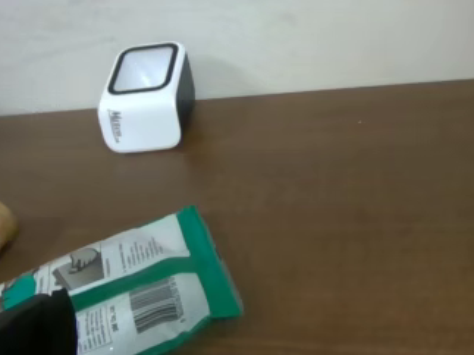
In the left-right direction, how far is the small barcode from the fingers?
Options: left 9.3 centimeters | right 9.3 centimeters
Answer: left 9.3 centimeters
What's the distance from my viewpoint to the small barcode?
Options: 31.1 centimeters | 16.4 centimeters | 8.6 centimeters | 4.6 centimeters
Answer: 31.1 centimeters
